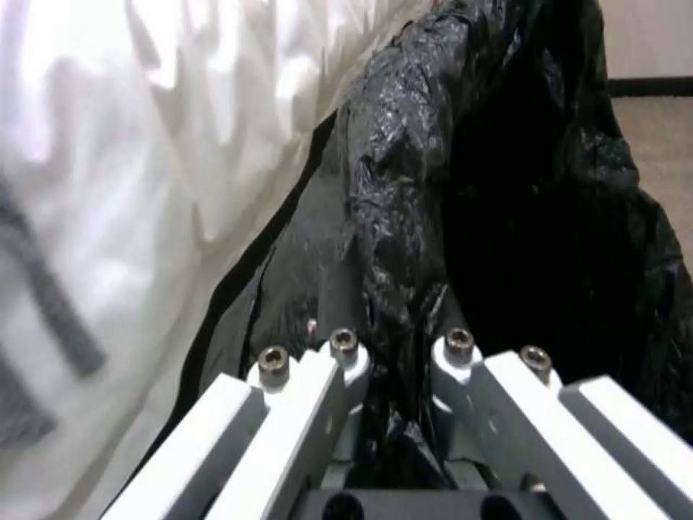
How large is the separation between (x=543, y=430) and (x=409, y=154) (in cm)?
7.2

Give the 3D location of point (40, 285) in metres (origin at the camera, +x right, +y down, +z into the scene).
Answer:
(-0.154, 0.010, 0.175)

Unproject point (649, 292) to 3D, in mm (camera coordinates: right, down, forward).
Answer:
(173, 14, 199)

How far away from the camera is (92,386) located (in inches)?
7.95

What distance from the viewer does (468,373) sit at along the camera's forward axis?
0.084m

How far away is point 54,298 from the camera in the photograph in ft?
0.594

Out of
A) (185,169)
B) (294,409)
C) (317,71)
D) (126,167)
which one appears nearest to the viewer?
(294,409)

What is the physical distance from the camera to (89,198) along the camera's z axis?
0.643 ft

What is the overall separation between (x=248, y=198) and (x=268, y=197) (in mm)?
47

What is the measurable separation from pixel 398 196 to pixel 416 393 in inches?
1.74

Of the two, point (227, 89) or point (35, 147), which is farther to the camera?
point (227, 89)

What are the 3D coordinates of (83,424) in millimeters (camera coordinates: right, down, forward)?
(-151, 71, 200)

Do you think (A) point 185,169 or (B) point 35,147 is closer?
(B) point 35,147

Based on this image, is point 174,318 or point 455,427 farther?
point 174,318

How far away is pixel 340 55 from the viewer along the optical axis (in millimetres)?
496

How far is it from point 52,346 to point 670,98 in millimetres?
1567

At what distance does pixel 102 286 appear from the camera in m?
0.203

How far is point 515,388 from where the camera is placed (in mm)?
70

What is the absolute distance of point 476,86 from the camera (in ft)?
0.471

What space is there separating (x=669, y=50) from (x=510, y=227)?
51.76 inches

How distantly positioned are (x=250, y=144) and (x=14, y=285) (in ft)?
0.645

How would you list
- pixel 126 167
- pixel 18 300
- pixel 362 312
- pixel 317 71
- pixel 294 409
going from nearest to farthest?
pixel 294 409 → pixel 362 312 → pixel 18 300 → pixel 126 167 → pixel 317 71

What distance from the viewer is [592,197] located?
0.191m
